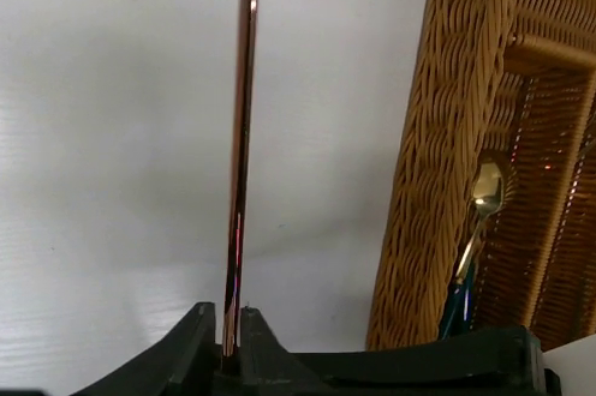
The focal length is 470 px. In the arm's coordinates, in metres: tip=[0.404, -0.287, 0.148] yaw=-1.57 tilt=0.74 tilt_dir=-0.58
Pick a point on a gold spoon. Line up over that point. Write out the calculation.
Gold spoon: pixel (486, 191)
Going straight down, the gripper lands at: (127, 233)
Gap right in the picture ~ 0.261 m
Gap up in the picture ~ 0.013 m
Picture right, in the arm's axes = (cos(yaw), sin(yaw)) = (cos(-1.57), sin(-1.57)) = (0.001, -1.000)
Picture up, in the arm's axes = (-sin(yaw), cos(yaw)) = (1.000, 0.001)
Move = gap right * picture right + gap up * picture up = 0.261 * (0.001, -1.000) + 0.013 * (1.000, 0.001) = (0.013, -0.261) m
New position = tip + move = (0.404, -0.287) + (0.013, -0.261) = (0.417, -0.548) m
Distance to move = sqrt(0.013**2 + (-0.261)**2) = 0.261 m
Lined up before the move (within 0.02 m)? 0.261 >= 0.02, so no
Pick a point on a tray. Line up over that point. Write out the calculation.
Tray: pixel (423, 174)
Going straight down, the gripper lands at: (127, 233)
Gap right in the picture ~ 0.187 m
Gap up in the picture ~ 0.028 m
Picture right, in the arm's axes = (cos(yaw), sin(yaw)) = (cos(-1.57), sin(-1.57)) = (0.001, -1.000)
Picture up, in the arm's axes = (-sin(yaw), cos(yaw)) = (1.000, 0.001)
Move = gap right * picture right + gap up * picture up = 0.187 * (0.001, -1.000) + 0.028 * (1.000, 0.001) = (0.028, -0.187) m
New position = tip + move = (0.404, -0.287) + (0.028, -0.187) = (0.432, -0.474) m
Distance to move = sqrt(0.028**2 + (-0.187)**2) = 0.189 m
Lined up before the move (within 0.02 m)? 0.189 >= 0.02, so no
